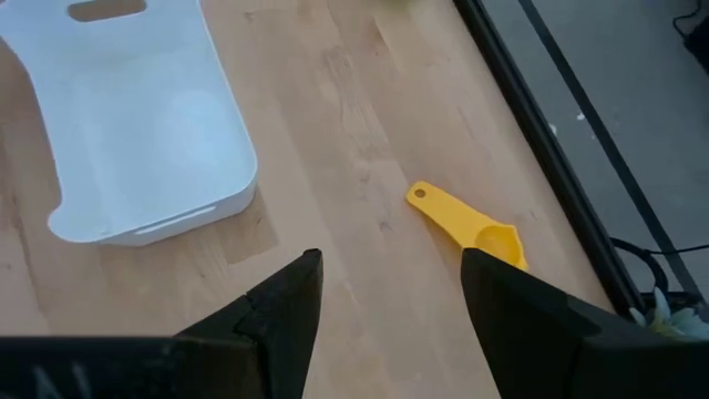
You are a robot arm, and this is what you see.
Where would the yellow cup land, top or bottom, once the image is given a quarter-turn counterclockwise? top
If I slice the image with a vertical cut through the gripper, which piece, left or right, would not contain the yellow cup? left
